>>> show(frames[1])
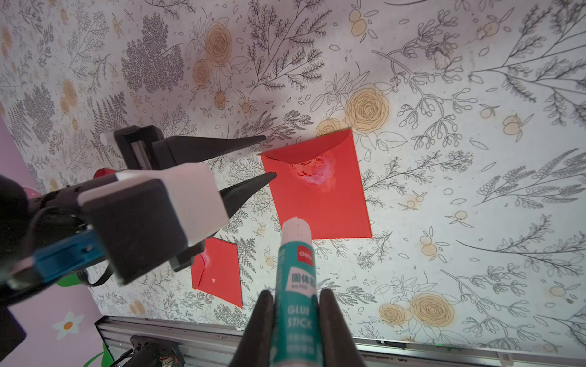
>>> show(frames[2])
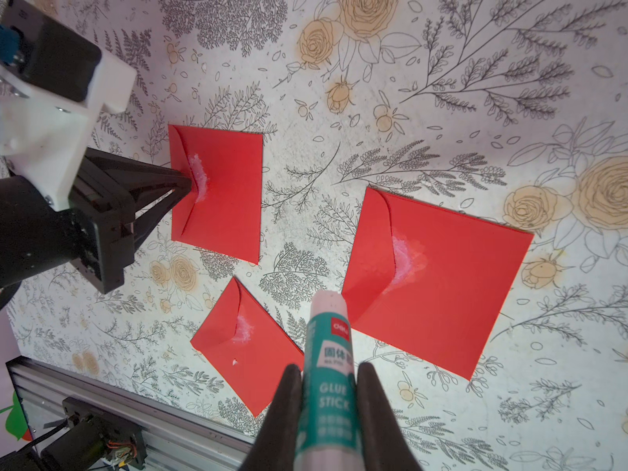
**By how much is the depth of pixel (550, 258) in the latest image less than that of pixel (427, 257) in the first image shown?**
51 millimetres

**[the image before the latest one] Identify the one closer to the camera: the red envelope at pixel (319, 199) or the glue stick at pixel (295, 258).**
the glue stick

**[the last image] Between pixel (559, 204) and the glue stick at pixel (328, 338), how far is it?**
161 millimetres

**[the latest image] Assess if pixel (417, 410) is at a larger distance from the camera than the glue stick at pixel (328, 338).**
yep

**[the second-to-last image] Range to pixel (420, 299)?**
221 millimetres

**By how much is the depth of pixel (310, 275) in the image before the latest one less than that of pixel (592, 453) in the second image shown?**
82 millimetres

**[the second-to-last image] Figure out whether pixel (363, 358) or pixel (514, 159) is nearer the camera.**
pixel (514, 159)

